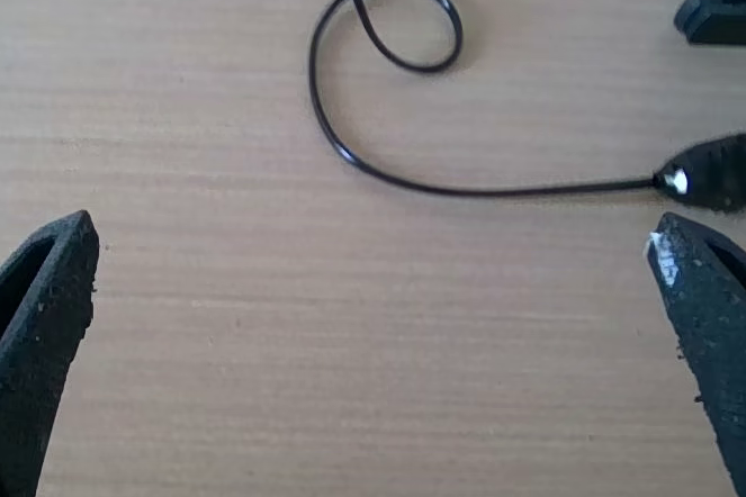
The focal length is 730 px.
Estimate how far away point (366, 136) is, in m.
0.307
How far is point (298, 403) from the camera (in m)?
0.256
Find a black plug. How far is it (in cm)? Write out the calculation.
Position in the image: (717, 178)
Opposite edges: (708, 140), (727, 211)
Apparent span = √((727 - 708)² + (211 - 140)²) = 73 px
Physical span ≈ 3.0 cm
Distance from the camera = focal length · physical span / apparent span = 730 · 3.0 / 73 = 30.0 cm
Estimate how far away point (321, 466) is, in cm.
24.7
